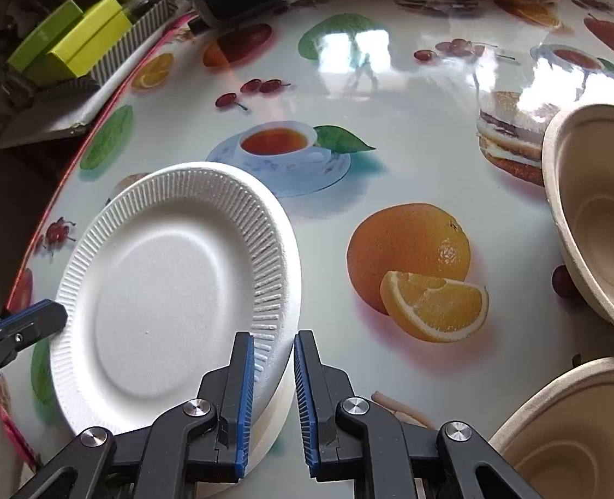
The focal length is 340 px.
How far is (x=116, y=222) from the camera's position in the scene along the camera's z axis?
7.19 inches

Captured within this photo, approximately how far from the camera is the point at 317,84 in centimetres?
24.1

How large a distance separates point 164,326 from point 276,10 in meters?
0.368

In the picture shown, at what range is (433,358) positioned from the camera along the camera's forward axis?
0.469 feet

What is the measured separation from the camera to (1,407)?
20.5 centimetres

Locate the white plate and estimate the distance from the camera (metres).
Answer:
(172, 287), 0.161 metres

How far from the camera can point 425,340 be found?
0.147 metres

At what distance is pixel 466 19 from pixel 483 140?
0.162m

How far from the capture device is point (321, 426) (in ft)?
0.240

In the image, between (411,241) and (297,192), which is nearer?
(411,241)

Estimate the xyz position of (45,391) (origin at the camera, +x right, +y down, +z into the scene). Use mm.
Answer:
(-215, 120, 198)

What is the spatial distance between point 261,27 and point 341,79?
6.20 inches

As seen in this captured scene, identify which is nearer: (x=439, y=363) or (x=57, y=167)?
(x=439, y=363)

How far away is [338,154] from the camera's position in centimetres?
20.7

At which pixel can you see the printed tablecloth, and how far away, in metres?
[379, 101], 0.216 metres

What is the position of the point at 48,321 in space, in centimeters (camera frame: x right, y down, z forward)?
(-15.1, 4.2, 15.1)

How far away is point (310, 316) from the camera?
0.552 feet

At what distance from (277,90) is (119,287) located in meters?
0.192

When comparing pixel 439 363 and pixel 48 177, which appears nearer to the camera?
pixel 439 363
